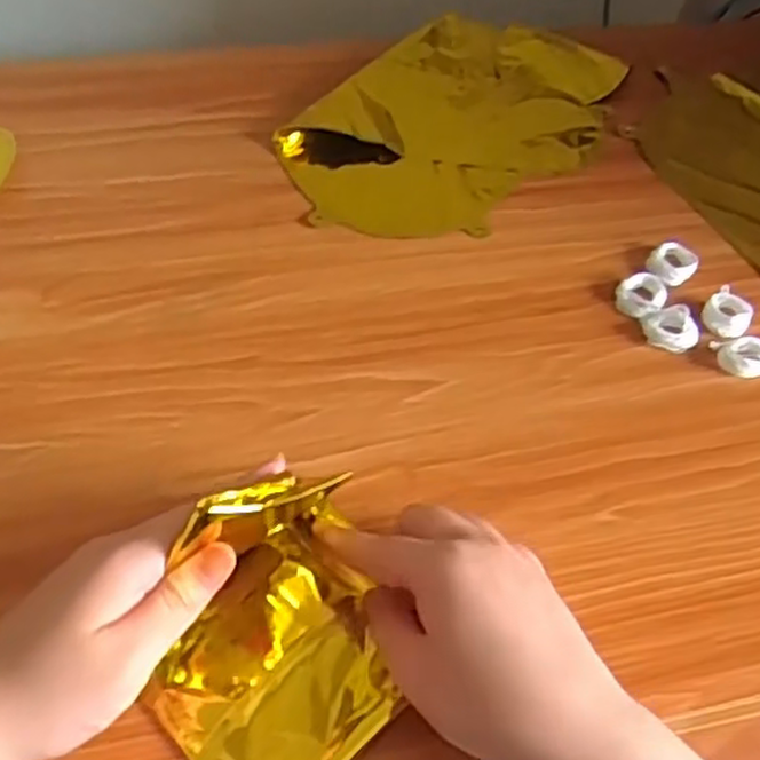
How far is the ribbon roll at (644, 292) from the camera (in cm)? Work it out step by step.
Endpoints: (614, 295), (668, 295)
Physical span ≈ 3.4 cm
Apparent span = 668 − 614 = 54 px
Focal length ≈ 860 px
Depth = focal length × physical span ÷ apparent span = 860 × 3.4 ÷ 54 = 54.1 cm
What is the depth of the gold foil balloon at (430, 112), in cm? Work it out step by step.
Endpoints: (312, 224), (569, 38)
Physical span ≈ 23.8 cm
Apparent span = √((569 − 312)² + (224 − 38)²) = 317 px
Depth = focal length × physical span ÷ apparent span = 860 × 23.8 ÷ 317 = 64.6 cm
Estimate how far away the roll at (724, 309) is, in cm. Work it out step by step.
Endpoints: (707, 300), (746, 331)
Physical span ≈ 3.1 cm
Apparent span = √((746 − 707)² + (331 − 300)²) = 50 px
Depth = focal length × physical span ÷ apparent span = 860 × 3.1 ÷ 50 = 53.3 cm
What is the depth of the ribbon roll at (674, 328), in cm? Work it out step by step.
Endpoints: (647, 341), (695, 321)
Physical span ≈ 3.2 cm
Apparent span = √((695 − 647)² + (341 − 321)²) = 52 px
Depth = focal length × physical span ÷ apparent span = 860 × 3.2 ÷ 52 = 52.9 cm
